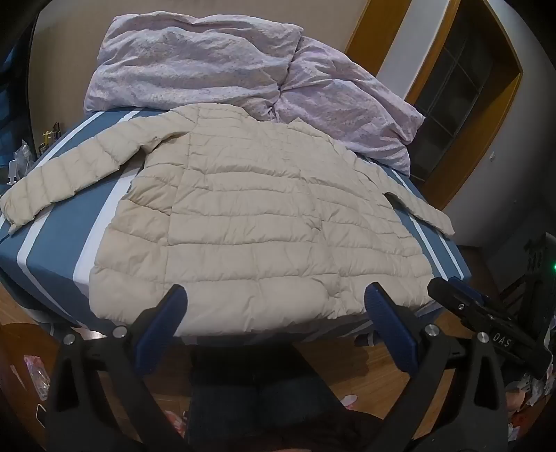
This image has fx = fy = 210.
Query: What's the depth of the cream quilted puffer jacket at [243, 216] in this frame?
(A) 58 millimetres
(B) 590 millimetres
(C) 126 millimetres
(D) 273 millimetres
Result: (D)
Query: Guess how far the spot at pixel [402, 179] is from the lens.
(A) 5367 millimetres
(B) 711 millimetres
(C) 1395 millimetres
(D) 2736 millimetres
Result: (B)
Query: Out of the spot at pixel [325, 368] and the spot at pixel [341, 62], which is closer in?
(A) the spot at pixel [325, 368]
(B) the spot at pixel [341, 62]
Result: (B)
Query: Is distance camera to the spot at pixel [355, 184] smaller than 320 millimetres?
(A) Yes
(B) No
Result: (B)
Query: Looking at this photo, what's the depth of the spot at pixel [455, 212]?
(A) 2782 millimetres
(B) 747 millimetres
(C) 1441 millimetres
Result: (C)
